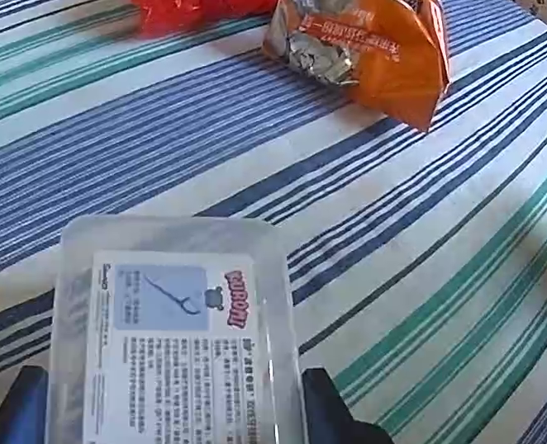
Query: With point <444, 233> as zero, what's the depth of point <478, 102>?
Result: 2.4 inches
Query: How far does the camera sit from point <498, 96>?
Result: 10.9 inches
Query: What is the depth value of point <79, 30>?
Result: 8.8 inches
Query: How far is point <133, 414> from where the picture was taken?
Result: 3.7 inches
Query: Which of these two is further from the camera: point <482, 5>, point <330, 170>?
Result: Point <482, 5>
Query: What distance separates point <444, 233> from point <330, 170>?
Result: 2.2 inches
